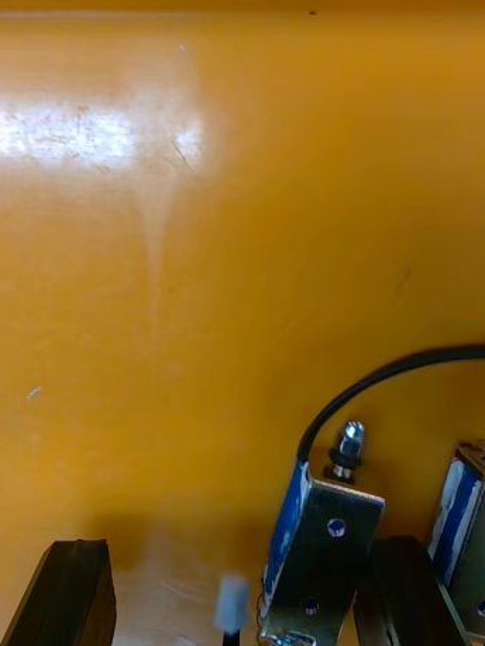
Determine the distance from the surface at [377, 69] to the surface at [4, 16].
approximately 0.066 m
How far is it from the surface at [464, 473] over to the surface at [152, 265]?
approximately 0.067 m
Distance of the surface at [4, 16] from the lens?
approximately 0.093 m
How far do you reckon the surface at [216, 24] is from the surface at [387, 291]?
approximately 0.056 m
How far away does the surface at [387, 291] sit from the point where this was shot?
approximately 0.102 m
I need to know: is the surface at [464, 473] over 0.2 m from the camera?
nope
